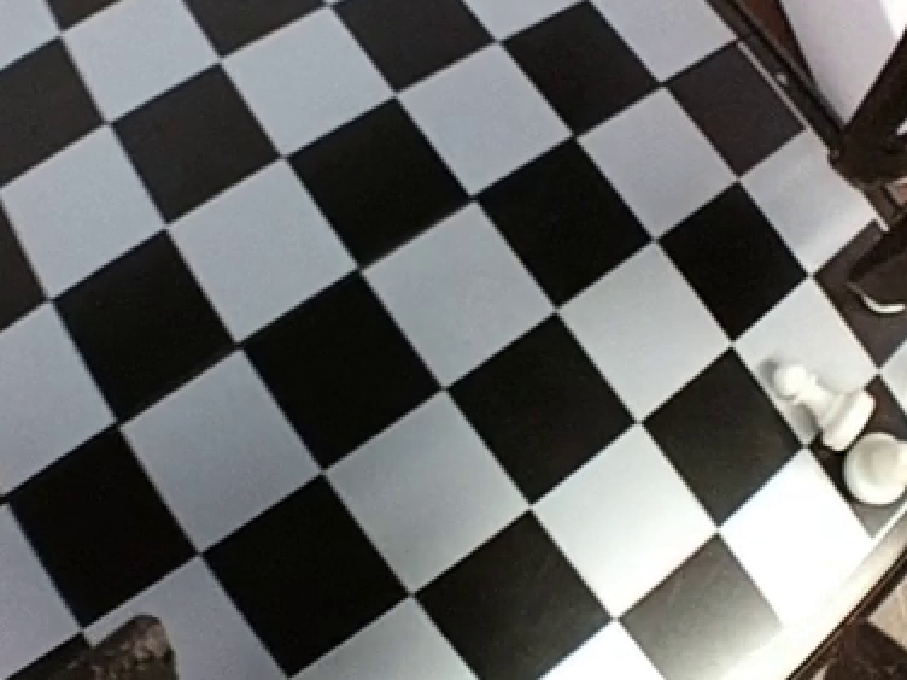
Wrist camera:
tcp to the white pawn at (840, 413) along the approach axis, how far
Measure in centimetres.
Roughly 9.3 cm.
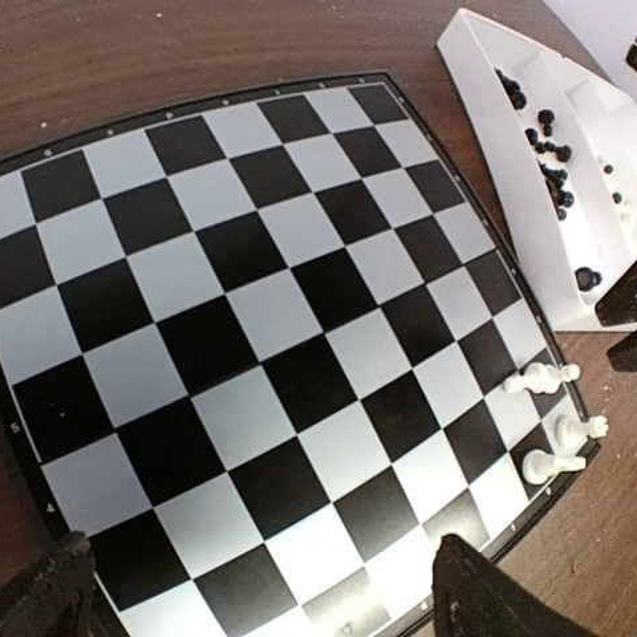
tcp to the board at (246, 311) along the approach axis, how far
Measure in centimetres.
Roughly 10.9 cm.
